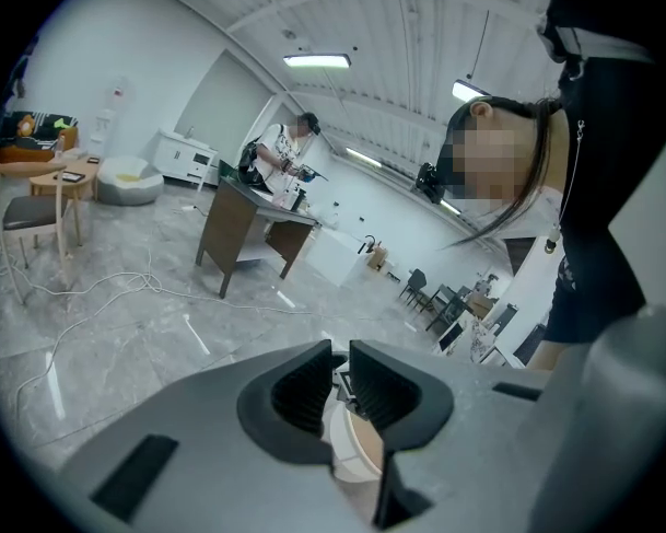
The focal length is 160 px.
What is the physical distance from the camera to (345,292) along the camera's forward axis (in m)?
2.29

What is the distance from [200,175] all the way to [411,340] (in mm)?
4287

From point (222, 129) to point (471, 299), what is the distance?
5732 mm

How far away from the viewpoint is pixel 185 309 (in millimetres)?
803

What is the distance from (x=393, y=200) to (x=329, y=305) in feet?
13.26

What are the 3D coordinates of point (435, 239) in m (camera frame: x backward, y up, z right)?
(-4.247, 0.775, 2.964)

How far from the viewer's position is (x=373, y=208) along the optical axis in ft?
15.52

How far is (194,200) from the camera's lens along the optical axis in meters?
1.99

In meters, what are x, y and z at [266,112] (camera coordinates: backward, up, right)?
(-2.585, 3.297, -1.458)

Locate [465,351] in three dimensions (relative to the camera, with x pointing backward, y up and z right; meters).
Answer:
(-1.617, -1.098, 1.659)

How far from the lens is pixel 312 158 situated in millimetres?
4433

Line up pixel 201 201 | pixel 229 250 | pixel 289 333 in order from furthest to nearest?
pixel 201 201
pixel 289 333
pixel 229 250

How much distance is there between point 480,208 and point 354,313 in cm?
358.1

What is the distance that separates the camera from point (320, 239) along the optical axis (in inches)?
92.84

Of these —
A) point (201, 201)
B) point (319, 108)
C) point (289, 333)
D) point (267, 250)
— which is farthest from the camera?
point (319, 108)

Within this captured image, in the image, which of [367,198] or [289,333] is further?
[367,198]

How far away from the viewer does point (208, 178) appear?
2.57 m

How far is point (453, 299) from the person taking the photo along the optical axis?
2470 millimetres

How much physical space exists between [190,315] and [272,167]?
1.22 meters

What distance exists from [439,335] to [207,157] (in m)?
5.36

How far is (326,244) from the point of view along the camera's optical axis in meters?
2.33

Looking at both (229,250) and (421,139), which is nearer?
(229,250)

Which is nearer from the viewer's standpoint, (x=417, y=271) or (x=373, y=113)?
(x=373, y=113)
